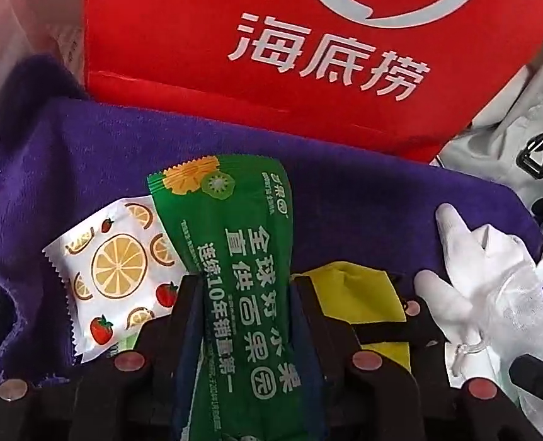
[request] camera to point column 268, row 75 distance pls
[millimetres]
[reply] Estimated at 169 millimetres.
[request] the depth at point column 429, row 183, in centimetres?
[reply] The depth is 24 centimetres.
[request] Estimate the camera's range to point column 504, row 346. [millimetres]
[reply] Looks like 195 millimetres.
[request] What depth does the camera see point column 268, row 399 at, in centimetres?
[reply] Looks like 11 centimetres.
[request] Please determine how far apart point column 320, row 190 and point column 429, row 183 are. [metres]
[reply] My estimate is 0.08 metres.
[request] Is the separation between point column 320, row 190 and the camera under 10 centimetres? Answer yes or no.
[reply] no
